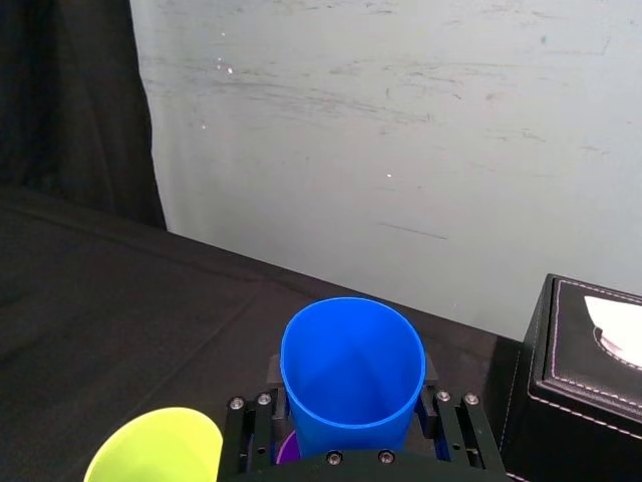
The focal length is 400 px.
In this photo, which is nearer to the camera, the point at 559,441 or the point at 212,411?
the point at 559,441

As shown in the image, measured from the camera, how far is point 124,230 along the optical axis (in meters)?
0.562

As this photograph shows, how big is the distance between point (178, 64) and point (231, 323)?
59.0 centimetres

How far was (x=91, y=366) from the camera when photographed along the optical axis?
347mm

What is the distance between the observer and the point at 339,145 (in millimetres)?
663

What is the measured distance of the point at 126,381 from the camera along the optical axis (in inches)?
13.11

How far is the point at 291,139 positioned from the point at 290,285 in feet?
1.140

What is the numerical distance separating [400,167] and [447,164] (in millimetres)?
74

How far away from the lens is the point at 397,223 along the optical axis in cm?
67.2

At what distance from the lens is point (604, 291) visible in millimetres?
286

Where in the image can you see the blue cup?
[352,372]

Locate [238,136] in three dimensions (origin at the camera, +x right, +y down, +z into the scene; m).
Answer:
(-0.167, -0.214, 0.760)

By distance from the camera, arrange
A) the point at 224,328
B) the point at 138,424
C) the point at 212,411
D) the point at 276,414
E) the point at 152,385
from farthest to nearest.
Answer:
the point at 224,328, the point at 152,385, the point at 212,411, the point at 138,424, the point at 276,414

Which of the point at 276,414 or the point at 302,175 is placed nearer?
the point at 276,414

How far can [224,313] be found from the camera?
41.1 cm

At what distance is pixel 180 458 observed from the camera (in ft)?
0.740

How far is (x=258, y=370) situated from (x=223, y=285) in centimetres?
13.6

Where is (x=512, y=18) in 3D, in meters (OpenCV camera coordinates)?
(0.227, -0.277, 0.474)
